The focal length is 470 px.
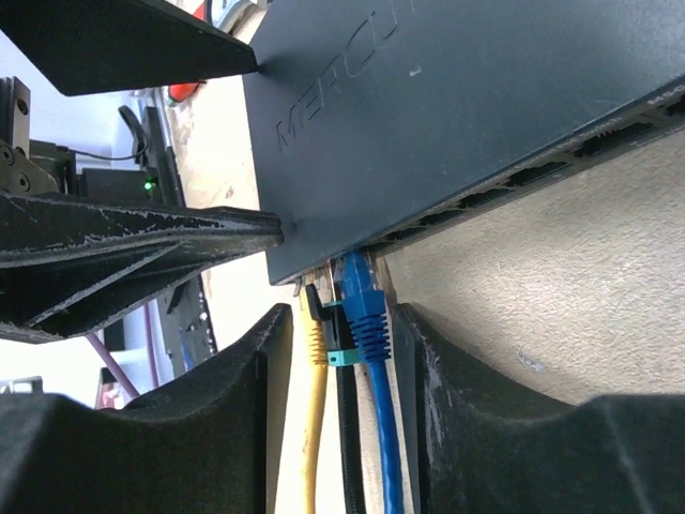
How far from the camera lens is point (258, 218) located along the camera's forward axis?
148 millimetres

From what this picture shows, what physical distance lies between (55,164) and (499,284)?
37.1 cm

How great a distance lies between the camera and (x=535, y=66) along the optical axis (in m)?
0.08

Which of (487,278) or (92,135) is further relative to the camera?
(92,135)

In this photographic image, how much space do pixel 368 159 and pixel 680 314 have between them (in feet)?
0.25

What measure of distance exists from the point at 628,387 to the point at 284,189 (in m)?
0.12

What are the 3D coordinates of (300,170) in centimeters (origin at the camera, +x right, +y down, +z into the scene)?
(-1.4, -2.9, 15.5)

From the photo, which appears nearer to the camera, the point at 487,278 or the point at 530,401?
the point at 530,401

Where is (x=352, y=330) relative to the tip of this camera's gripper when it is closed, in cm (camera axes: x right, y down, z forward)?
(0.3, -0.4, 0.3)

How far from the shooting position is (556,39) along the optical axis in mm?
77

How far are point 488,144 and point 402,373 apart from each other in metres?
0.06

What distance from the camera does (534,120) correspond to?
0.268 ft

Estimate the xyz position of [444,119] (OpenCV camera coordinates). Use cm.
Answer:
(2.2, -2.9, 10.0)

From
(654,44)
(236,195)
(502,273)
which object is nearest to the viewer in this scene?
(654,44)

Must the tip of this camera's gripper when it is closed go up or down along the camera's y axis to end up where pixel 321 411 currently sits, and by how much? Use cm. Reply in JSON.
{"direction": "down", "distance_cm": 2.6}

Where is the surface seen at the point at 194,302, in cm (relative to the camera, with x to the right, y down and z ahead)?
(-11.5, 3.5, 36.0)

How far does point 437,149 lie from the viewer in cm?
10.2

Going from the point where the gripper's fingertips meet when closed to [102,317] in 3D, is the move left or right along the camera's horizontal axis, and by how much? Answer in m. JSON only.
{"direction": "left", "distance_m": 0.080}

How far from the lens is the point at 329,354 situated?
0.16 metres

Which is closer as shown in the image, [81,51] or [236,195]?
[81,51]

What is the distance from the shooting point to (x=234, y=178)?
11.17 inches

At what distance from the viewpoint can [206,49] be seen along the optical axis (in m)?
0.17

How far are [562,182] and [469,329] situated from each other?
0.153ft

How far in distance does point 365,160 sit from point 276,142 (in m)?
0.06

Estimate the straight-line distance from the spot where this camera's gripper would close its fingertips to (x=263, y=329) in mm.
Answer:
38

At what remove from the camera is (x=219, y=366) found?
0.09 metres

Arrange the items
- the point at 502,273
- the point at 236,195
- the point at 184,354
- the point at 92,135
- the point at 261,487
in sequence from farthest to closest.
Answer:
the point at 92,135, the point at 184,354, the point at 236,195, the point at 502,273, the point at 261,487
